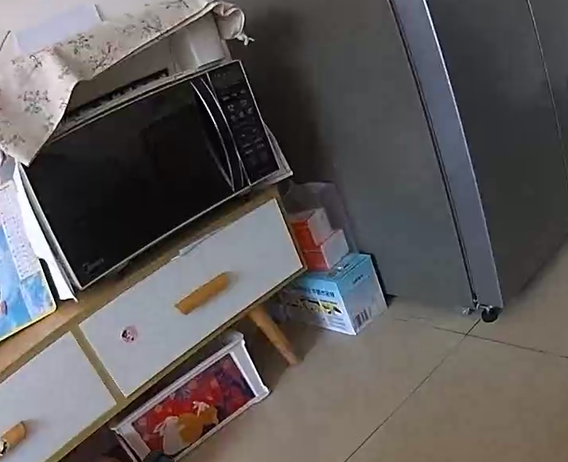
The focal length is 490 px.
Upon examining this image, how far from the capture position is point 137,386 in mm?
871

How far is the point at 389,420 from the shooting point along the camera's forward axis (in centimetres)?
82.8

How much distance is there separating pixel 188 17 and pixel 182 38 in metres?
0.070

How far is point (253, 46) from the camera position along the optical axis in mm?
1148

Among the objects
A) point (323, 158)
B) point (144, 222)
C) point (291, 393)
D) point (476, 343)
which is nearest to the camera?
point (144, 222)

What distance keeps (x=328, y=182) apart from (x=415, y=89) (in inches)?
14.18

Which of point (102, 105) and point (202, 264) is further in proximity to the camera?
point (202, 264)

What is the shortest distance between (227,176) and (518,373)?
0.658 m

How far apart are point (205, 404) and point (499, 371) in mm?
607

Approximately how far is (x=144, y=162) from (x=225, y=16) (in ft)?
1.003

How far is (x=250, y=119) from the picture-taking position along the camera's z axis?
93.3 cm

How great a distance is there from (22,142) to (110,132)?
16.0cm

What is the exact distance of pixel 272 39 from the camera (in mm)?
1085

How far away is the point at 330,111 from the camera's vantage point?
3.433 feet

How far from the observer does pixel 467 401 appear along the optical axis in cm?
78.8

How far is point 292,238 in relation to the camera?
106.8 centimetres

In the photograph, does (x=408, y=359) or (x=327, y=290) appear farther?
(x=327, y=290)

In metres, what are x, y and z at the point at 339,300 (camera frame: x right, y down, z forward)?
(0.128, 0.162, 1.131)

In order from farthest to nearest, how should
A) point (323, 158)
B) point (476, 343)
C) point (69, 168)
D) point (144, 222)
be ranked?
point (323, 158), point (476, 343), point (144, 222), point (69, 168)

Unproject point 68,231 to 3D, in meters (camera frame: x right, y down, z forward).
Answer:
(-0.357, -0.012, 0.759)

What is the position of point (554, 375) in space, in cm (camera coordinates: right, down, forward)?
(47.7, 24.7, 74.7)

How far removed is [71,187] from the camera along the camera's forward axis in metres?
0.760

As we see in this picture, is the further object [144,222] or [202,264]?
[202,264]
